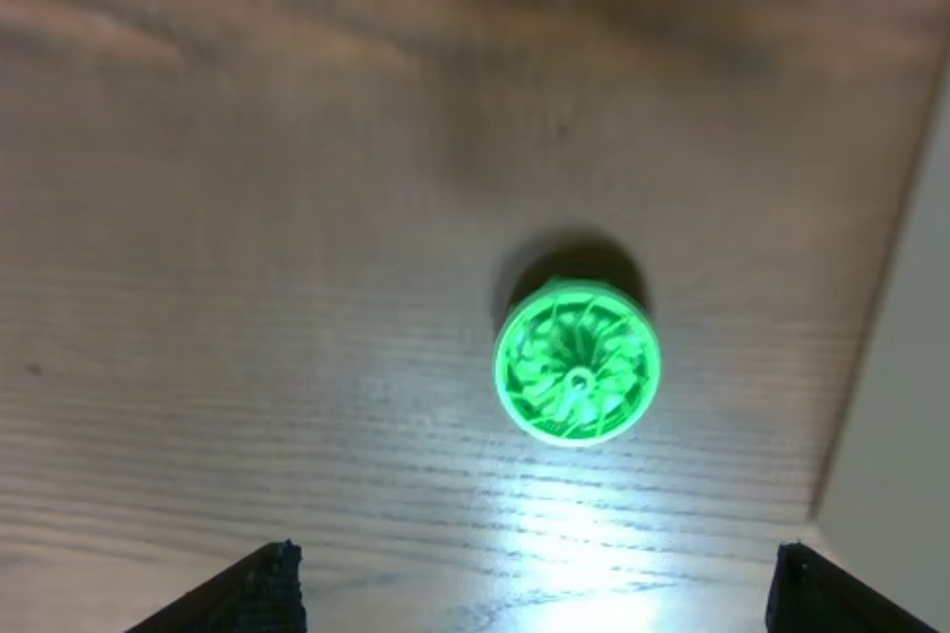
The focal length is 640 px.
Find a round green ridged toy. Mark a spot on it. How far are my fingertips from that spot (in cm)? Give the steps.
Where the fingertips would meet: at (519, 579), depth ≈ 9.5 cm
Round green ridged toy: at (580, 345), depth ≈ 19.3 cm
Forward = object depth - fingertip depth = 19.3 - 9.5 = 9.8 cm
Right of the fingertips ≈ 1.8 cm
Down from the fingertips ≈ -3.6 cm
Straight-line distance = √(forward² + right² + down²) = √(9.8² + 1.8² + (-3.6)²) = 10.6 cm
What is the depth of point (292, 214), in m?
0.208
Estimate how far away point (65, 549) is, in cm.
24.6
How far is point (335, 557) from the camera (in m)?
0.244
